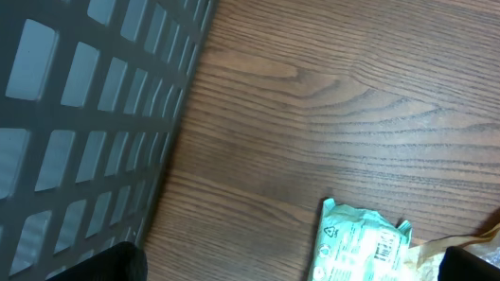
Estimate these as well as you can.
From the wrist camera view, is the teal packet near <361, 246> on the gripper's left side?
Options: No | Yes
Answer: No
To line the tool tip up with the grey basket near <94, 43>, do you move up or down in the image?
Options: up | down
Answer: up
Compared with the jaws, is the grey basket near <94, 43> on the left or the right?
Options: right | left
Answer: left
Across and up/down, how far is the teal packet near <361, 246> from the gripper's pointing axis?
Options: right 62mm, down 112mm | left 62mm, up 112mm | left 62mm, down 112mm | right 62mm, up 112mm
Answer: right 62mm, down 112mm
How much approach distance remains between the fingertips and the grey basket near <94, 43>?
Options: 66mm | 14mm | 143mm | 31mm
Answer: 66mm
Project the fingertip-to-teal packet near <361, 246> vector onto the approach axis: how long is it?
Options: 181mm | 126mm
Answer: 126mm
